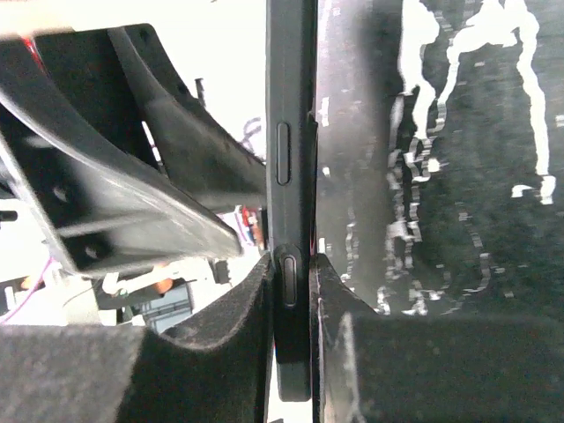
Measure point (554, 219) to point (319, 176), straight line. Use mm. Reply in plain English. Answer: Measured in 3D, the distance from point (554, 219) to point (319, 176) is 155 millimetres.
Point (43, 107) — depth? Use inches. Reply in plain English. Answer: From the lens, point (43, 107) is about 6.1 inches away.
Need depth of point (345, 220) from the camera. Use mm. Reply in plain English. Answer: The estimated depth of point (345, 220) from the camera is 211 millimetres.
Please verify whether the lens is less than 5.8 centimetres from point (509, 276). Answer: No
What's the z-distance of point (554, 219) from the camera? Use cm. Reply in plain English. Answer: The range from the camera to point (554, 219) is 8.7 centimetres.
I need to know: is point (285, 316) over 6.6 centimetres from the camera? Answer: Yes
